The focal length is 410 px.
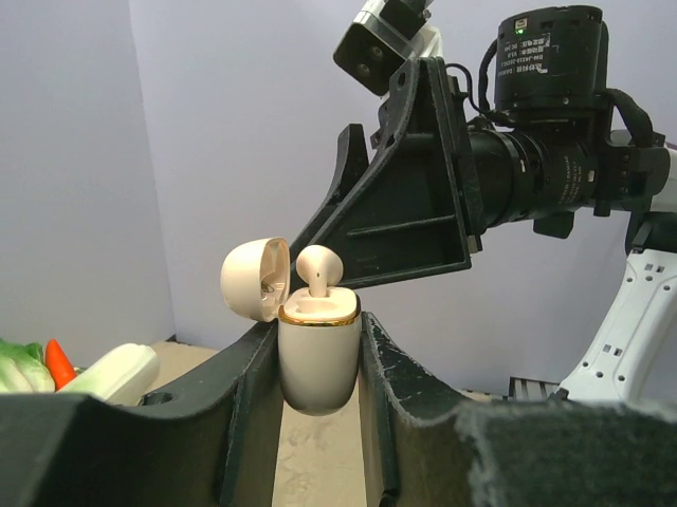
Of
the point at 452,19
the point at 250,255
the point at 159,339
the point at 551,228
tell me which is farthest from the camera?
the point at 159,339

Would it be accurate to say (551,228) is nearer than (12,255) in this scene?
Yes

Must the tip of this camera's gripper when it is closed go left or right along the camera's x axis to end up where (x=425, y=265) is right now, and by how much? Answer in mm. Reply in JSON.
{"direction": "right", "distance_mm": 45}

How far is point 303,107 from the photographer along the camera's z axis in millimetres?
720

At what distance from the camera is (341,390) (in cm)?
10.8

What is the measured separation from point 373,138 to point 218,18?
2.083 ft

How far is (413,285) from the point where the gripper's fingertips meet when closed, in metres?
0.608

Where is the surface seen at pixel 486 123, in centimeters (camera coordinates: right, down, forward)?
(8.5, -8.1, 24.9)

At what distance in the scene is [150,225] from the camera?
2.865 feet

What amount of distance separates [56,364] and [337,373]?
618 millimetres

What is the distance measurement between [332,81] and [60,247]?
53.8 centimetres

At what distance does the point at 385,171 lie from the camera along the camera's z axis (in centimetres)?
18.8

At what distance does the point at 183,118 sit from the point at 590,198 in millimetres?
761

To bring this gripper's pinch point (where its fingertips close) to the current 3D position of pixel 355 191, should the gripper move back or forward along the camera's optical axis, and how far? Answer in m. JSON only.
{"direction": "forward", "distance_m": 0.034}

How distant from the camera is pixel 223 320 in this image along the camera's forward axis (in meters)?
0.906

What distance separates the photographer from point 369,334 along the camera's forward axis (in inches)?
4.60

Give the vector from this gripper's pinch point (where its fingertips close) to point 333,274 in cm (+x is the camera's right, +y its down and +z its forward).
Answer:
(0.4, -1.9, -1.5)

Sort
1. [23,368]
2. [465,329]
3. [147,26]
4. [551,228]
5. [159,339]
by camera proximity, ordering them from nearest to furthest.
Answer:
1. [551,228]
2. [23,368]
3. [465,329]
4. [147,26]
5. [159,339]

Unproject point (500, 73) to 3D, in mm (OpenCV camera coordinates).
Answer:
(95, -112, 250)

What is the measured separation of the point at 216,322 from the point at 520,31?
82.8 cm

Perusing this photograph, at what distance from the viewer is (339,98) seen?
2.283 feet

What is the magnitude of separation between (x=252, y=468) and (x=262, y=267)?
49 millimetres

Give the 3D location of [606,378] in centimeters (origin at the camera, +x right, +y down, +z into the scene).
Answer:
(26.2, 12.2, 40.9)

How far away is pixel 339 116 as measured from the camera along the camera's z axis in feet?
2.311

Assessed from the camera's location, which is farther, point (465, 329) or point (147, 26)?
point (147, 26)

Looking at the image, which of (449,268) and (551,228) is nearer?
(449,268)

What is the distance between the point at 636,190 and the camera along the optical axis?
260mm
